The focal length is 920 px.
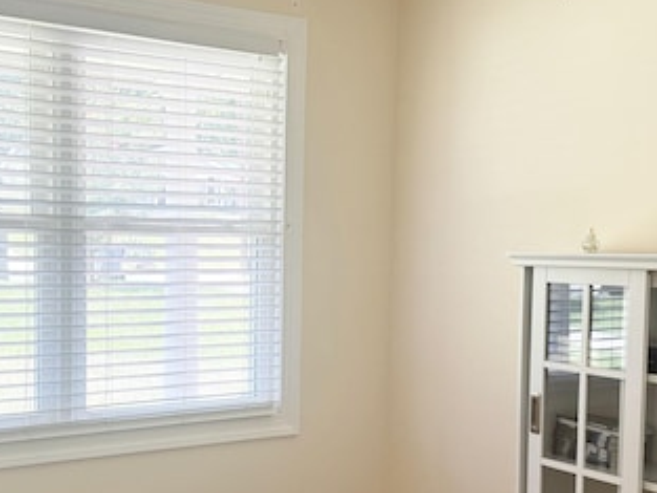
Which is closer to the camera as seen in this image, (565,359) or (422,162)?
(565,359)

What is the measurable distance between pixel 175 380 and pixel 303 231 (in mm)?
820

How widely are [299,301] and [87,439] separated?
104 centimetres

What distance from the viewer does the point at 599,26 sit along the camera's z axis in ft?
10.8

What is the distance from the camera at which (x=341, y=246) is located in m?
3.92

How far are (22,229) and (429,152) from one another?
173 cm

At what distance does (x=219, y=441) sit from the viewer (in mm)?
3556

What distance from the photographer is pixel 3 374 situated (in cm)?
305

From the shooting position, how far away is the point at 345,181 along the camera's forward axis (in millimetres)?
3922

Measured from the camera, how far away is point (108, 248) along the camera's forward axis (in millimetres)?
3279

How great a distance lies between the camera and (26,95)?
10.1 ft

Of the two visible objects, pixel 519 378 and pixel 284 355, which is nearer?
pixel 519 378

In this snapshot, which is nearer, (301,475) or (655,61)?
(655,61)

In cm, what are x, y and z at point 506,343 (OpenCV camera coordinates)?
(67, 37, 357)

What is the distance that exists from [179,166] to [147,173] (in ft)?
0.44

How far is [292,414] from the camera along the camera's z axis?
3.78 m

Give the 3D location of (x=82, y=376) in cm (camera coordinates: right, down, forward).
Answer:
(-89, 47, 323)

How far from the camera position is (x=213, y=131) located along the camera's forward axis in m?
3.54

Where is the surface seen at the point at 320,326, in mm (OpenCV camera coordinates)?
(-39, 336, 3860)

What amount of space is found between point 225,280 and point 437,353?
0.95 metres

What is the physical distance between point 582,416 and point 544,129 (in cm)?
111
